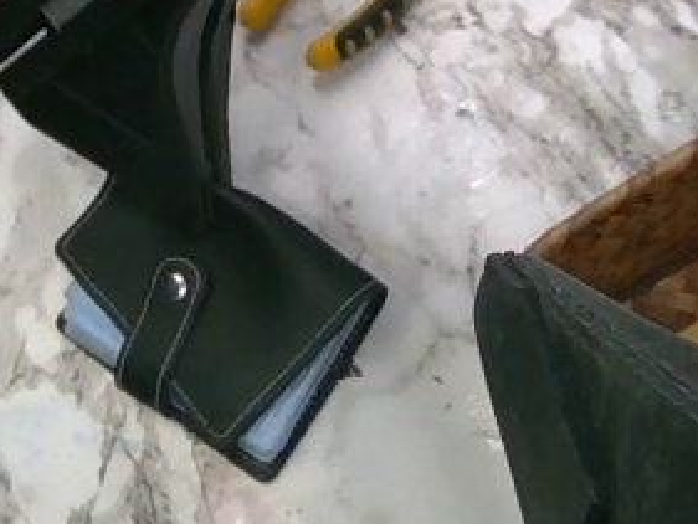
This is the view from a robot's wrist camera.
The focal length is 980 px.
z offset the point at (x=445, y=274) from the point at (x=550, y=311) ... 207 mm
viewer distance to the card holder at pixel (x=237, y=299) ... 326 mm
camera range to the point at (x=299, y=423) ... 318 mm
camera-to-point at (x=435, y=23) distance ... 375 mm
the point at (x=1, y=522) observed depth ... 336 mm
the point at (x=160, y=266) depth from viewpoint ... 335 mm
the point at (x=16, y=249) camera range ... 379 mm
